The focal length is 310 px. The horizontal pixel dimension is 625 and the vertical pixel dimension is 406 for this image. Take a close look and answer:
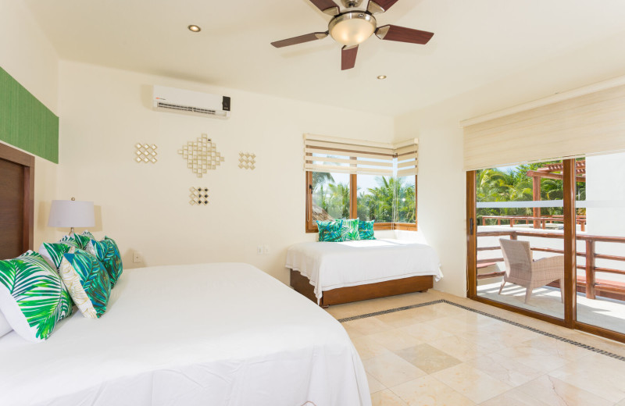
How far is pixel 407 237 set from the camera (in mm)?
4723

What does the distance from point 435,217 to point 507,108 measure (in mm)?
1581

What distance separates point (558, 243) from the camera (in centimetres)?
299

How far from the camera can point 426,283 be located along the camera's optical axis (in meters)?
4.00

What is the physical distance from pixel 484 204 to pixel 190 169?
3.43m

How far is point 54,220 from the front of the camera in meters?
2.55

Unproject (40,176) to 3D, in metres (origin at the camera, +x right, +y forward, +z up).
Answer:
(-2.31, 2.66, 0.23)

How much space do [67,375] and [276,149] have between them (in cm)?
334

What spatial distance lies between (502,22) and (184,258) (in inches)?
146

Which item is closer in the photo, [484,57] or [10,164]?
[10,164]

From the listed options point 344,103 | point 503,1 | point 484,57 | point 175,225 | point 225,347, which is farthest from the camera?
point 344,103

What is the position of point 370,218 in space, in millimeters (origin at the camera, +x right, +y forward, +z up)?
(899, 4840, -235)

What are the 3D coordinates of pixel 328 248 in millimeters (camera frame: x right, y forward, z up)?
(186, 3645, -532)

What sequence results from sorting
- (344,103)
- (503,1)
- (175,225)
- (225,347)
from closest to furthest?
1. (225,347)
2. (503,1)
3. (175,225)
4. (344,103)

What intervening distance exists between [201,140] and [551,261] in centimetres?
387

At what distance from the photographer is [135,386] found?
1.04m

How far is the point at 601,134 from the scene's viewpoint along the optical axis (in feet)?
8.57

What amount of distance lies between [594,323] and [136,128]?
4759 millimetres

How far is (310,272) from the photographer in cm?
348

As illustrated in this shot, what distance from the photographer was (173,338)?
4.09 ft

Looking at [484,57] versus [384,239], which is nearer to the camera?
[484,57]

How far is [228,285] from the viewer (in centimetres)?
208

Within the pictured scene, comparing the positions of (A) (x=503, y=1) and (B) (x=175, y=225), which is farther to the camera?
(B) (x=175, y=225)
